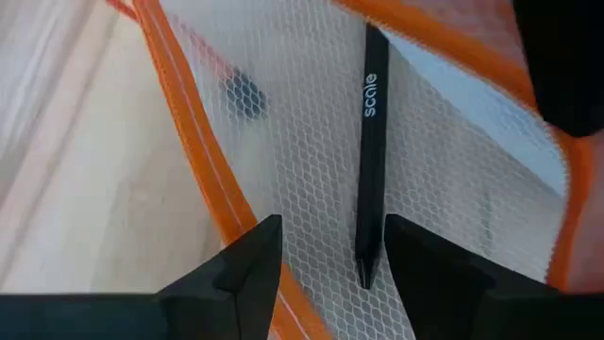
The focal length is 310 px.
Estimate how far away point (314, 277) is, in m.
0.117
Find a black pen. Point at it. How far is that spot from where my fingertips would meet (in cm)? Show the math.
Where the fingertips would meet: at (333, 223), depth ≈ 10.9 cm
Black pen: at (370, 152), depth ≈ 12.3 cm
Ahead = object depth - fingertip depth = 12.3 - 10.9 = 1.4 cm
Right of the fingertips ≈ 1.6 cm
Down from the fingertips ≈ -2.6 cm
Straight-line distance = √(ahead² + right² + down²) = √(1.4² + 1.6² + (-2.6)²) = 3.4 cm
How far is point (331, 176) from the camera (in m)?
0.125
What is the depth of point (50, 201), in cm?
12.0
